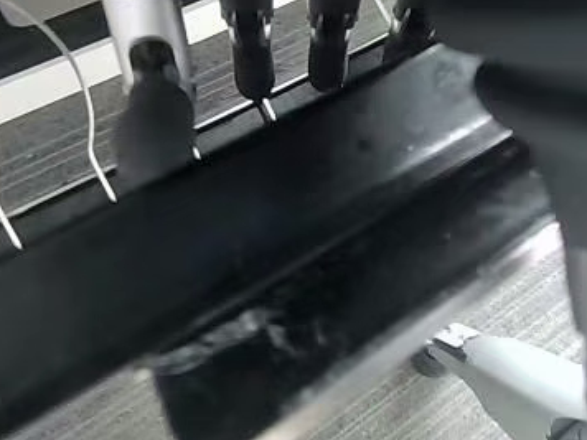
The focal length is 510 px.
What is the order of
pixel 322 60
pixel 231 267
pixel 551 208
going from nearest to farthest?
1. pixel 551 208
2. pixel 231 267
3. pixel 322 60

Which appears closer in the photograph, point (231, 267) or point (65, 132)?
point (231, 267)

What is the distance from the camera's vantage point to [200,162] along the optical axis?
0.09m

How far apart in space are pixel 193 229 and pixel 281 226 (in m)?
0.01

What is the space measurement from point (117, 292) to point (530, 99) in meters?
0.07

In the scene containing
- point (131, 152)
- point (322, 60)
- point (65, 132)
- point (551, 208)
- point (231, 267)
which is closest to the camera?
point (551, 208)

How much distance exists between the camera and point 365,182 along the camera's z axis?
3.57 inches

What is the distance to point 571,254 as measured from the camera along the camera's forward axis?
0.07m

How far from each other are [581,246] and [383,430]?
683 mm

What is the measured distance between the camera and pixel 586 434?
41.8 cm

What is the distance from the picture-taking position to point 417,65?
0.10 m

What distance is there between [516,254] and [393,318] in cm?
2.6

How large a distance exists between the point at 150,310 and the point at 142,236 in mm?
12

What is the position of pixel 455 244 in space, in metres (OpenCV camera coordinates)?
(0.029, 0.004, 0.091)

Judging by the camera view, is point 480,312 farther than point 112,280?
Yes

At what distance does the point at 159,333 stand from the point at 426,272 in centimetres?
4.7

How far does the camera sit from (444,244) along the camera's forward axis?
9.1 centimetres

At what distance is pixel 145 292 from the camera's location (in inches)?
3.46

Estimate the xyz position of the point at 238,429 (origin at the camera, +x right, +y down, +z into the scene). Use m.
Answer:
(-0.009, 0.034, 0.085)

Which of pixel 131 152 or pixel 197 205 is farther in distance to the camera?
pixel 131 152

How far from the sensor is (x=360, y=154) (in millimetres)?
91

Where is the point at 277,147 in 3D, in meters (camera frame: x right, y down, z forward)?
(-0.003, -0.013, 0.089)

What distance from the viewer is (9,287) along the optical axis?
0.09 m
